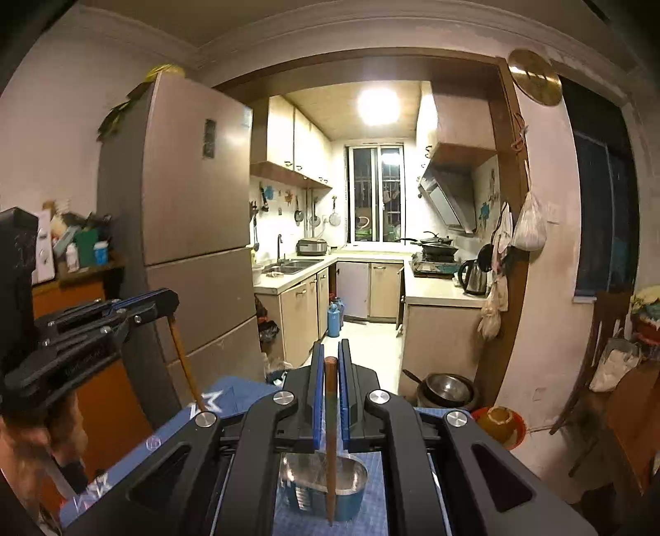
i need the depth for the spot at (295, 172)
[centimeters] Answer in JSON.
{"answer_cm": 209.0}
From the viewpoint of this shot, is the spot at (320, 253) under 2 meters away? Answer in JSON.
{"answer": false}
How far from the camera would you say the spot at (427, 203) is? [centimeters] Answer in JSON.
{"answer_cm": 289.8}
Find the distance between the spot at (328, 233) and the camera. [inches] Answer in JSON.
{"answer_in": 130.5}
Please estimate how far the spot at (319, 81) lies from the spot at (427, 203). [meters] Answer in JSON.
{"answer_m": 2.179}
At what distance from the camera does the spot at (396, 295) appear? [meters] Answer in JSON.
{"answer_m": 2.804}
